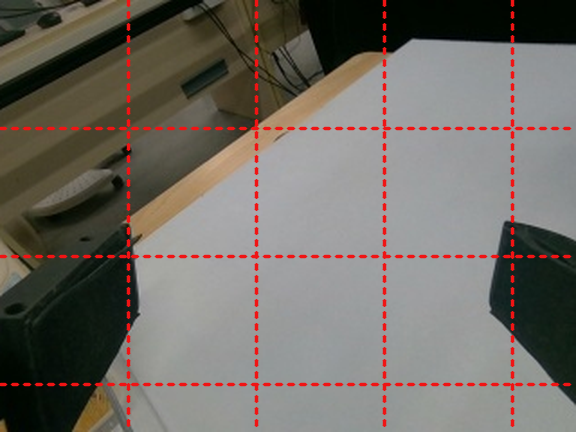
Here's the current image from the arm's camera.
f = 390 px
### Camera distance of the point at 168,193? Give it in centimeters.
51.4cm.

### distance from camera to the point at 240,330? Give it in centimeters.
29.8cm.

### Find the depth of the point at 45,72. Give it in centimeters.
90.0cm.

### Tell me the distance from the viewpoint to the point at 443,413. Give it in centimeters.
21.9cm.

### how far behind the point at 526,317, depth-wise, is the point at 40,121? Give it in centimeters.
112.8cm.

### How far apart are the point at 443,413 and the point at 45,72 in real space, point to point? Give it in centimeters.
105.3cm.

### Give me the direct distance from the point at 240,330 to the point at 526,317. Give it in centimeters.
24.2cm.

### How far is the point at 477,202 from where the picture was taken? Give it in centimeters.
32.1cm.

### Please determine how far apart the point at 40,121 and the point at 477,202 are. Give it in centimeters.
133.1cm.

